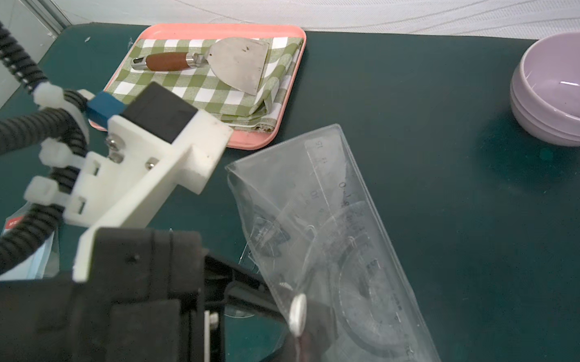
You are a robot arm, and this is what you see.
3D dist the surface at 97,295 to the surface at 328,95:
0.37 m
the surface at 97,295 vs the surface at 429,318 closest:
The surface at 97,295
camera range to the surface at 328,95:
0.39 m
range to the surface at 415,94:
0.37 m
